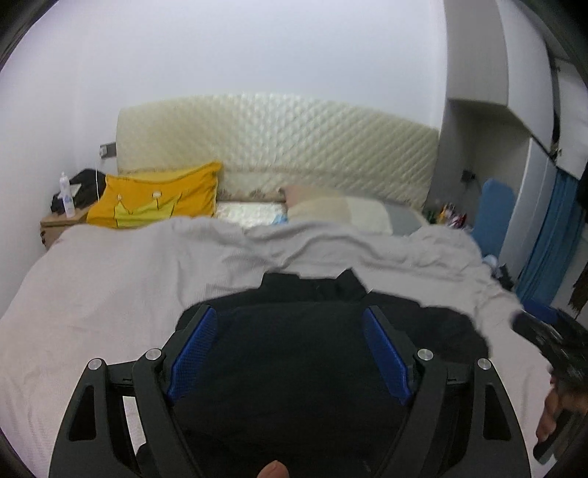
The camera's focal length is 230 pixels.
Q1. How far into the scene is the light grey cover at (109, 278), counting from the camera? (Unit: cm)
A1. ~43.5 centimeters.

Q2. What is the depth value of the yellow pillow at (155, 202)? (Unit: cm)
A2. ~77.7 centimeters.

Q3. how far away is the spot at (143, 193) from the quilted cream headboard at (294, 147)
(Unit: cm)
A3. ~70.4 centimeters.

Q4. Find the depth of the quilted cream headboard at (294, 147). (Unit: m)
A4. ~0.968 meters.

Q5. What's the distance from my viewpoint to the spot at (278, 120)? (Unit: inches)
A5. ~35.6 inches.

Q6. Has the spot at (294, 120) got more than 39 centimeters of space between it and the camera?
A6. Yep.

